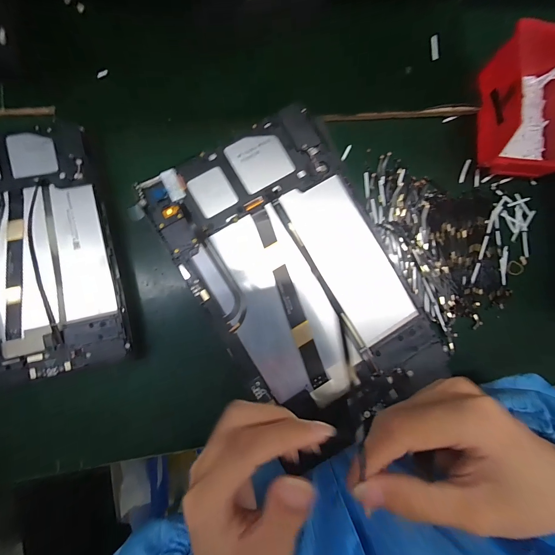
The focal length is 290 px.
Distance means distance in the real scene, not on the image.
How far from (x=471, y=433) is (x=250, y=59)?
42.1 centimetres

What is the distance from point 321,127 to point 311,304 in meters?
0.142

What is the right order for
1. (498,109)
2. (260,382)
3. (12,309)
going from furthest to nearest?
(498,109), (12,309), (260,382)

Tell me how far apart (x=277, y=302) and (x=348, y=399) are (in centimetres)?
9.2

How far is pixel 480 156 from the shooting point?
13.93 inches

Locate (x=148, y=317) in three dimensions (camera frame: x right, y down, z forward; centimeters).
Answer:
(-13.9, 4.3, 31.0)

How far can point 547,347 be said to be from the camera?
376mm

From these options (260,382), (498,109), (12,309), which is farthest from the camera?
(498,109)

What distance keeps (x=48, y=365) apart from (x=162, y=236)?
186mm

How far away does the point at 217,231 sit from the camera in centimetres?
21.8

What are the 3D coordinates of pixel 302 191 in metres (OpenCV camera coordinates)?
(0.019, -0.068, 0.227)

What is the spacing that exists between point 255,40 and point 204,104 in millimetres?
94

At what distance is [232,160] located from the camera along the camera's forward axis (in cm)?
22.1

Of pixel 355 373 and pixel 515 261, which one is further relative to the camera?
pixel 515 261

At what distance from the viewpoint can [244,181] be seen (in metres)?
0.222

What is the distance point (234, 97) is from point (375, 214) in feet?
0.756

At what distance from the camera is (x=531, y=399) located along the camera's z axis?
0.208 m

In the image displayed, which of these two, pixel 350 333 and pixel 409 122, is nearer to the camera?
pixel 350 333

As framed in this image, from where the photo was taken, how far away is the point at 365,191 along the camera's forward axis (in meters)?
0.347

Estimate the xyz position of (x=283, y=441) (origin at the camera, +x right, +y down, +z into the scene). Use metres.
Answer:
(0.003, 0.082, 0.144)

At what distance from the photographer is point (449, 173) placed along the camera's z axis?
0.369 m

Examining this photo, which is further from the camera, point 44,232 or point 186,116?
point 186,116

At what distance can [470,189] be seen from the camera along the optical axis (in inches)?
14.34
